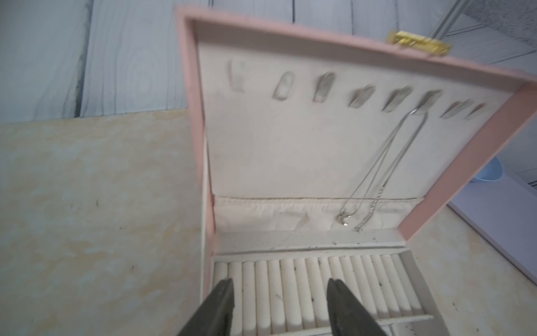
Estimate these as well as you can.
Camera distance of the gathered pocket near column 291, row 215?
roughly 19.7 cm
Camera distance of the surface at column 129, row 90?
roughly 31.9 cm
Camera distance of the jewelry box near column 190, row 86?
roughly 9.7 cm
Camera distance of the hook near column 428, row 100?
roughly 13.0 cm
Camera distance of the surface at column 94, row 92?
roughly 29.8 cm
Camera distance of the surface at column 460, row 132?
roughly 15.7 cm
